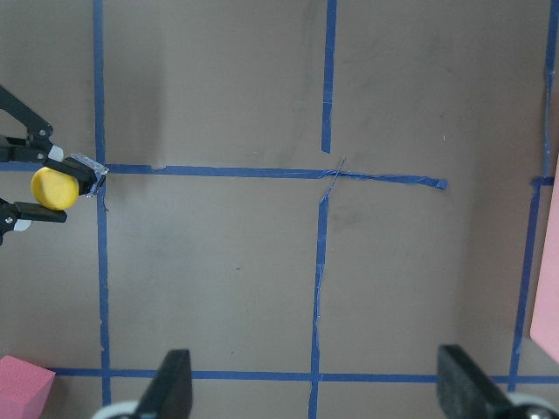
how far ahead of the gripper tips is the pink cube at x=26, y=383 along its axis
257 millimetres or so.

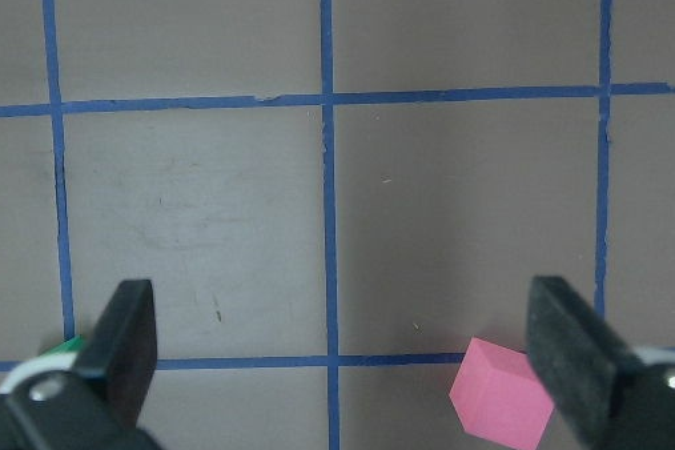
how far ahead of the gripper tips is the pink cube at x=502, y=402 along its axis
303 millimetres or so.

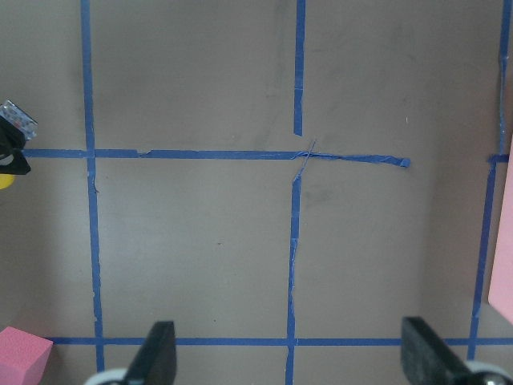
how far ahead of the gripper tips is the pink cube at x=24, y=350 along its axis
258 millimetres or so.

